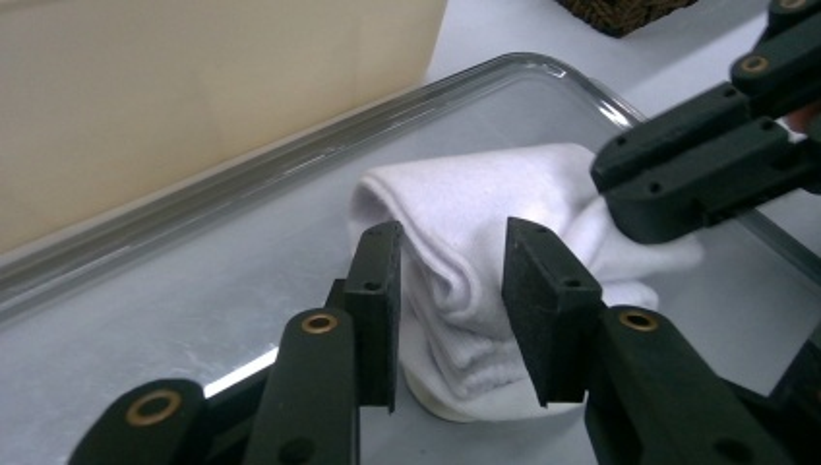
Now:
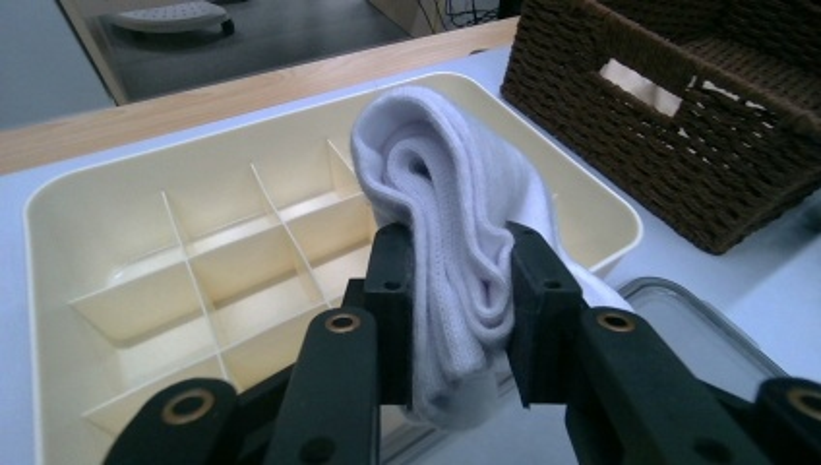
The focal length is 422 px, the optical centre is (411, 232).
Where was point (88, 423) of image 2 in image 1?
out of view
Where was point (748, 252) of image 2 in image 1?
[656, 37]
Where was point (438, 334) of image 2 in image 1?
moved
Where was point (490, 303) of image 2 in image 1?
moved
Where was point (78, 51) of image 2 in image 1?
out of view
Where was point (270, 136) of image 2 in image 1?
out of view
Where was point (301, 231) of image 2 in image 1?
out of view
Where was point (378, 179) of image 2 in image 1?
moved
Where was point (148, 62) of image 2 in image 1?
out of view
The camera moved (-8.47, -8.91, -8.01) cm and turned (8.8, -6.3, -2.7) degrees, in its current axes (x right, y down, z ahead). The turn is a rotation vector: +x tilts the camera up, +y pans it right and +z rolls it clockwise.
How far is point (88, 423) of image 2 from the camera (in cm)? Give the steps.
Same point in image 1: out of view, so can't triangulate
Depth ≈ 17.7 cm
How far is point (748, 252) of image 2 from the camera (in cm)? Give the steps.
Same point in image 1: (656, 37)
Lens distortion: small
Without the rotation = (656, 37) rotated by (-8.8, 6.3, 2.7) degrees = (714, 113)
Disparity in y = 113 - 252 = -139 px
Pixels from centre = 113 - 232 = -119 px
Depth = (focal length · move down - pixels from centre · move ahead) / disparity = (422 · (-8.91) - (-119) · (-8.01)) / (-139) = (-3760.02 - 953.19) / (-139) = -4713.21 / (-139) = 33.9 cm
